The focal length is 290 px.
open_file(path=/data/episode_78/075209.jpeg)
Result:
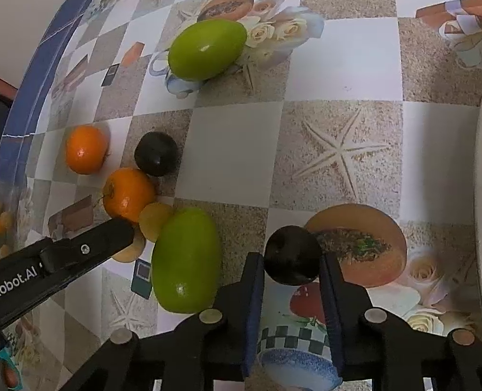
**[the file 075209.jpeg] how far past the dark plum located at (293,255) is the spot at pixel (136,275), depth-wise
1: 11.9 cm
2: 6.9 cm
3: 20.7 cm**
2: 6.9 cm

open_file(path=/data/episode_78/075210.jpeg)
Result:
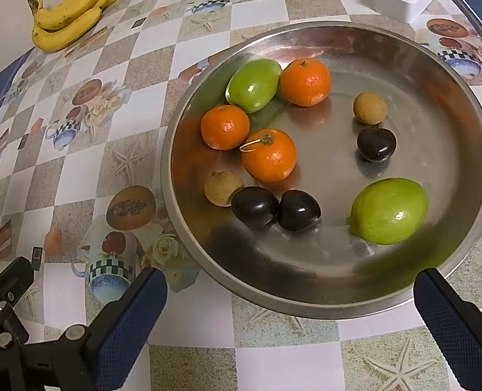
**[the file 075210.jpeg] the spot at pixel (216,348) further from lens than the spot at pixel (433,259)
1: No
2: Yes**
2: Yes

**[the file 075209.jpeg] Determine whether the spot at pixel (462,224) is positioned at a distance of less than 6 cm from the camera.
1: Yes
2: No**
2: No

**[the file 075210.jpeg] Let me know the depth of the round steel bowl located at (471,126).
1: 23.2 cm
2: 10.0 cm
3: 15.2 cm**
3: 15.2 cm

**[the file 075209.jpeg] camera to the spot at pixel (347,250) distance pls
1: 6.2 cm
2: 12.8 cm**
2: 12.8 cm

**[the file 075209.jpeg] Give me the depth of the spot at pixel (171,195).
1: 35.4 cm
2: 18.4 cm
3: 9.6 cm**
2: 18.4 cm

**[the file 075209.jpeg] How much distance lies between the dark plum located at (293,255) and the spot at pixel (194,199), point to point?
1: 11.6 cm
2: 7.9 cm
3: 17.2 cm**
2: 7.9 cm

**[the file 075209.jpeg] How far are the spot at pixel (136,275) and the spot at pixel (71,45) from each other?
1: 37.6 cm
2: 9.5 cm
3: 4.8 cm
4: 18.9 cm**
1: 37.6 cm

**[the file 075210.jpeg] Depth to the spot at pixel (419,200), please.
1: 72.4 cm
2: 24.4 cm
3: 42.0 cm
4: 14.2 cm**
4: 14.2 cm

